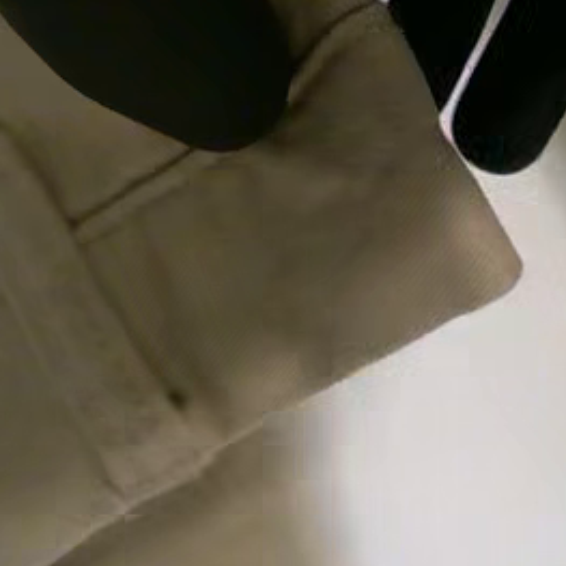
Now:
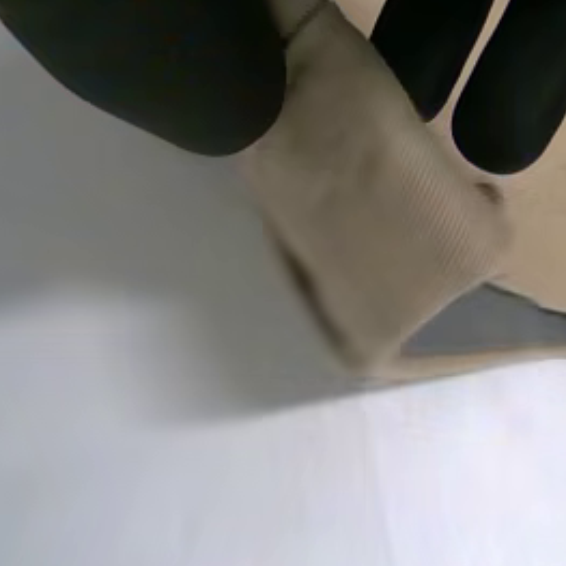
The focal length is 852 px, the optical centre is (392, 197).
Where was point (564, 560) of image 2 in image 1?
out of view
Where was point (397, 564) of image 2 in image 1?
out of view
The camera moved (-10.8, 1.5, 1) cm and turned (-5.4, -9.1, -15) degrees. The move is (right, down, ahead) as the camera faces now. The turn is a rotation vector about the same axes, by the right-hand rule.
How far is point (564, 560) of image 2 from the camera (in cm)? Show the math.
Same point in image 1: out of view, so can't triangulate
Depth ~ 27.1 cm
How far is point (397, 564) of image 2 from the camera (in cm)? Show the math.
Same point in image 1: out of view, so can't triangulate
Depth ~ 21.4 cm
